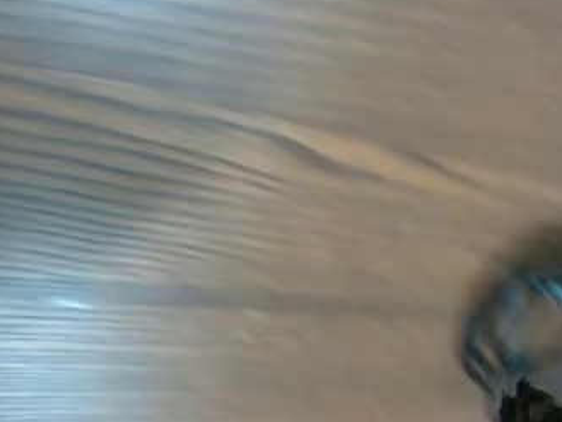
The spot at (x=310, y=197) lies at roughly 22.7 cm from the camera.
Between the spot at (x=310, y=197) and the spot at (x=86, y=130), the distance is 9.2 cm.
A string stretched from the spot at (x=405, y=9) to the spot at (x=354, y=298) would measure 12.7 cm.
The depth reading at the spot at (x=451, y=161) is 25.2 cm.
